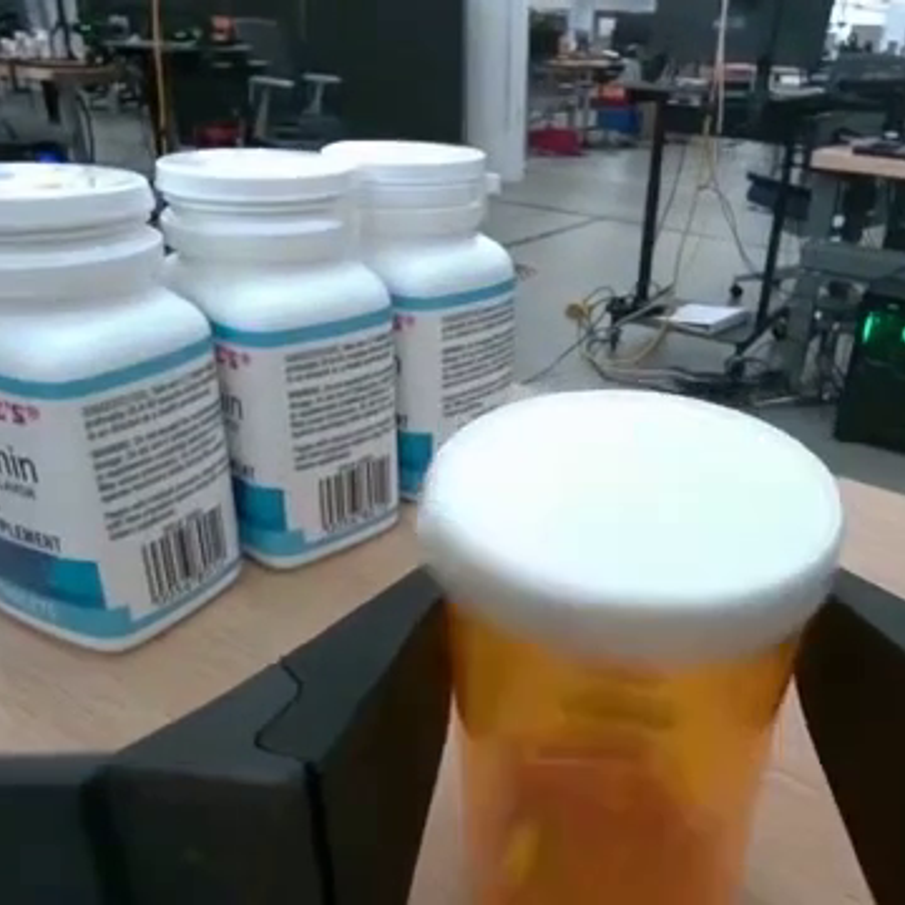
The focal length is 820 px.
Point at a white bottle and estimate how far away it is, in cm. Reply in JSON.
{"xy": [54, 350], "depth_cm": 13.7}
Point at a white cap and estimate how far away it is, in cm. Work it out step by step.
Position in the image: (629, 526)
Edges: (424, 495), (834, 556)
Apparent size = √((834 - 424)² + (556 - 495)²) = 415 px
Actual size ≈ 4.6 cm
Depth = focal length × actual size / apparent size = 820 × 4.6 / 415 = 9.1 cm
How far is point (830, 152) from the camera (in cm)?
272.4
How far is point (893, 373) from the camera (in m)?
2.531
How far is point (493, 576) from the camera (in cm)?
8.5
